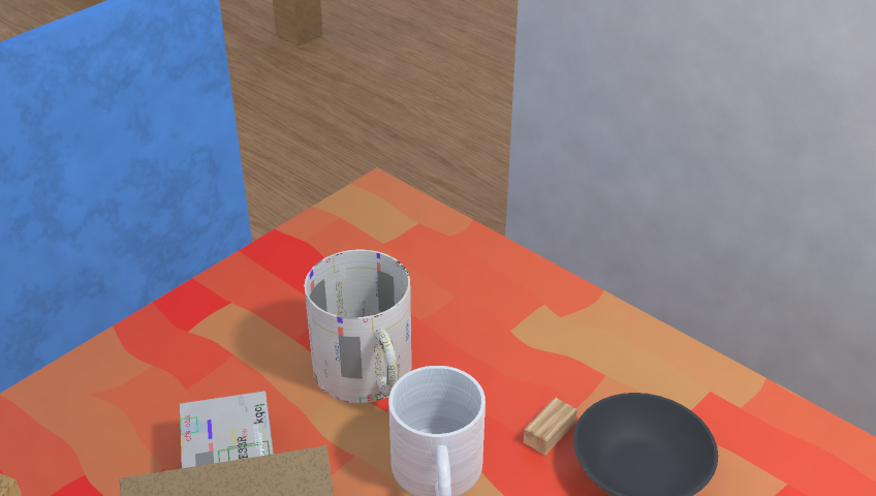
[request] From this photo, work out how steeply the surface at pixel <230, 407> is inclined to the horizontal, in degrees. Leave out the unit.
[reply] 0
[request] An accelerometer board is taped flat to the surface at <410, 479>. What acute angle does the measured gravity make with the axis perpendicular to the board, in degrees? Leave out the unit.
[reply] 90
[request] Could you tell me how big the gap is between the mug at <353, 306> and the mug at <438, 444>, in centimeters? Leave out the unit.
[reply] 1.8
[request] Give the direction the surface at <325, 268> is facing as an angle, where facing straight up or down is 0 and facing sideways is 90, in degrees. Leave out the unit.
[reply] 90
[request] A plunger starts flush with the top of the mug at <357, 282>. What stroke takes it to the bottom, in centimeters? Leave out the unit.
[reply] 9.9
